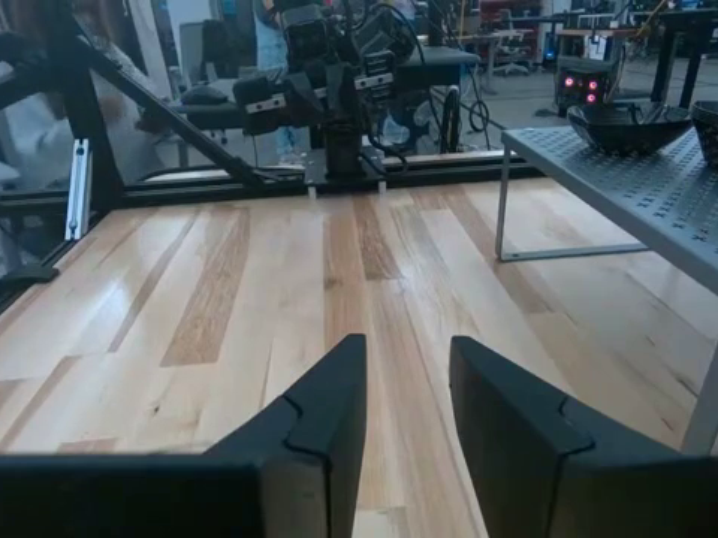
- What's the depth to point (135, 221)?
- approx. 0.688 meters
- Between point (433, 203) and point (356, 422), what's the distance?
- approx. 0.625 meters
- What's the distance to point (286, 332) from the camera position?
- approx. 0.423 meters
